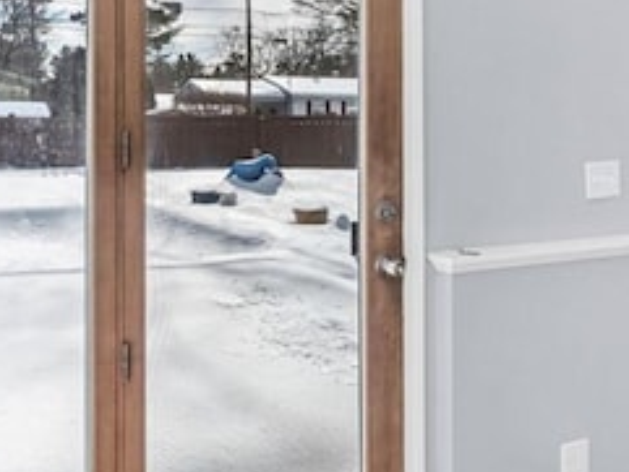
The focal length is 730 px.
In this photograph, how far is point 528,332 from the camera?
104 inches

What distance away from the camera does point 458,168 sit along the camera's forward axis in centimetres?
242

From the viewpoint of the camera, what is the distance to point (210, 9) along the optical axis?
6.23 ft

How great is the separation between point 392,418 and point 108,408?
0.91m

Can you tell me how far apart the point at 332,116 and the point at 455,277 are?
63 cm

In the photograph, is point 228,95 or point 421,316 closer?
point 228,95

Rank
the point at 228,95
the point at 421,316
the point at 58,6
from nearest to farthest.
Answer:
the point at 58,6
the point at 228,95
the point at 421,316

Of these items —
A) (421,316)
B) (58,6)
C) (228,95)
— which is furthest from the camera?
(421,316)

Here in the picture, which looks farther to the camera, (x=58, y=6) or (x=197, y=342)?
(x=197, y=342)

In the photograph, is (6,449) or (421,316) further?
(421,316)

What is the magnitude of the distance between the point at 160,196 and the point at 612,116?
5.57 ft

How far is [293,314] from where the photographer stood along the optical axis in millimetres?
2174

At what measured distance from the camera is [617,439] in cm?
296

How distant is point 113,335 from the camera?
5.95 ft

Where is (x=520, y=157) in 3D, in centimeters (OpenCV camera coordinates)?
(62, -27, 256)

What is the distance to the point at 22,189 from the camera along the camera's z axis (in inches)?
64.6

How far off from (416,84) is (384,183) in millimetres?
309

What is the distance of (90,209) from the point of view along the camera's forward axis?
5.71 ft

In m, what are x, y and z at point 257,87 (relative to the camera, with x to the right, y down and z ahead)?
(-0.16, -0.41, 2.01)

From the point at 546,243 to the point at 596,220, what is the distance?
258mm

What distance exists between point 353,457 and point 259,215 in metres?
0.79

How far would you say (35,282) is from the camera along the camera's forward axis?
1.70 metres

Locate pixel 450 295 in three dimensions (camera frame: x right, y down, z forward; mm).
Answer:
(373, 162, 2410)
